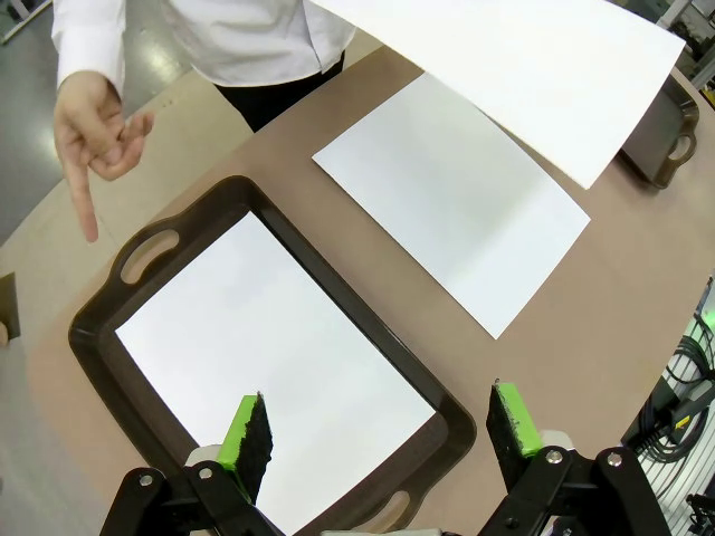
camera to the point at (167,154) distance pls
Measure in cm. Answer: 138.8 centimeters
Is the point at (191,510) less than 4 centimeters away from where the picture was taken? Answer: no
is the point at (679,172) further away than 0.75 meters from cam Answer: no
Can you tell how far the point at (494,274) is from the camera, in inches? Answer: 17.4 inches
